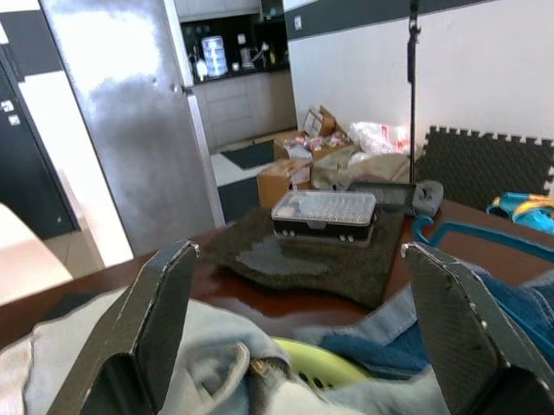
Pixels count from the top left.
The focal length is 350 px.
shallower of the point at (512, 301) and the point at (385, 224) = the point at (512, 301)
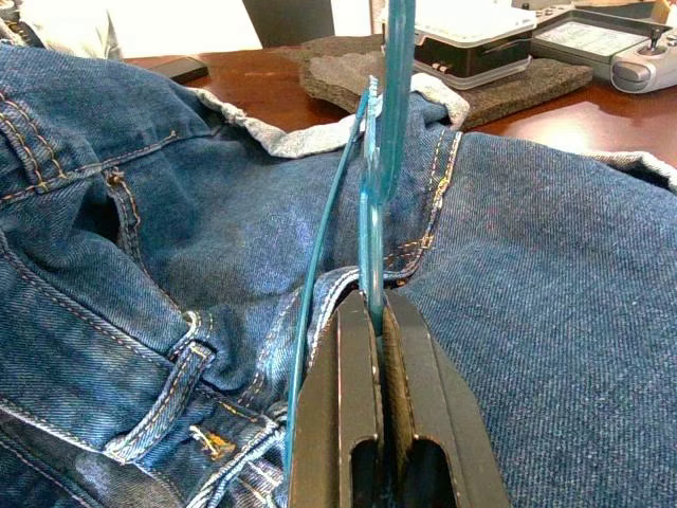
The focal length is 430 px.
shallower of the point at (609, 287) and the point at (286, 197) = the point at (609, 287)
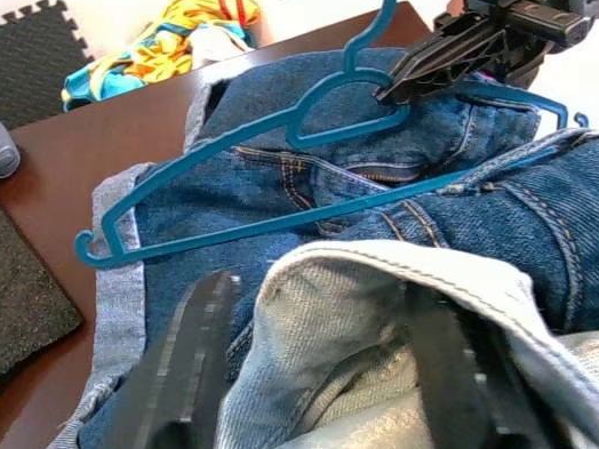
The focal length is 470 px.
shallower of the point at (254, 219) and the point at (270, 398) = the point at (270, 398)
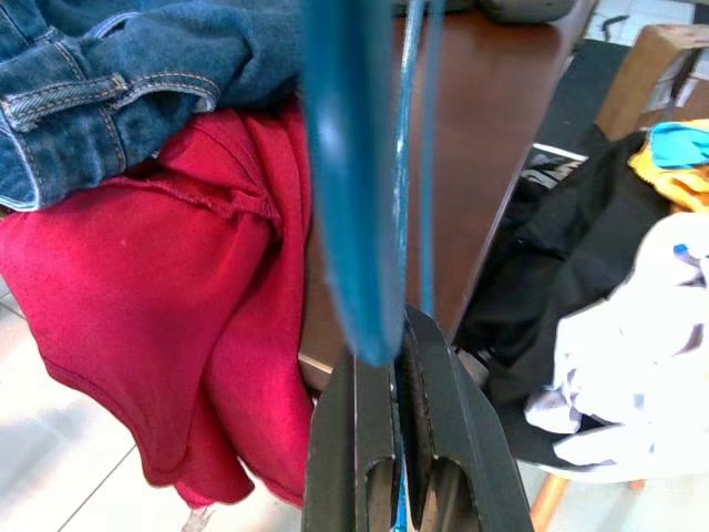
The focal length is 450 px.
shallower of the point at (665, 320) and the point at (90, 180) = the point at (90, 180)
